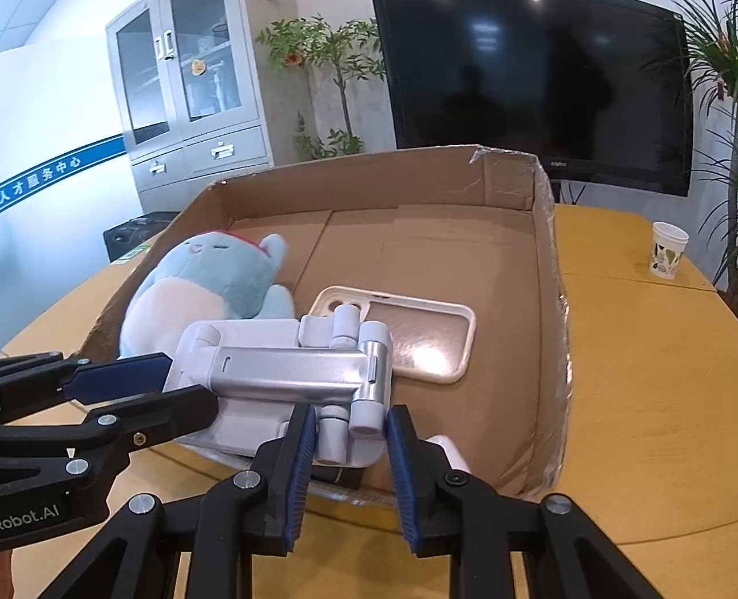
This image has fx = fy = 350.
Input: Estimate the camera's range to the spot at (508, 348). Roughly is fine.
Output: 27 centimeters
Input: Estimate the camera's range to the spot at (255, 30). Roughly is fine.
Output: 91 centimeters
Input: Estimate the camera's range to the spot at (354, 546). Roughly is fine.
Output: 19 centimeters
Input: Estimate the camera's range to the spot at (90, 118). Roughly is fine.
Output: 106 centimeters
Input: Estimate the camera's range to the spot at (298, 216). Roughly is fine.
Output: 47 centimeters
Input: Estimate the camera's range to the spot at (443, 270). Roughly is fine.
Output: 35 centimeters
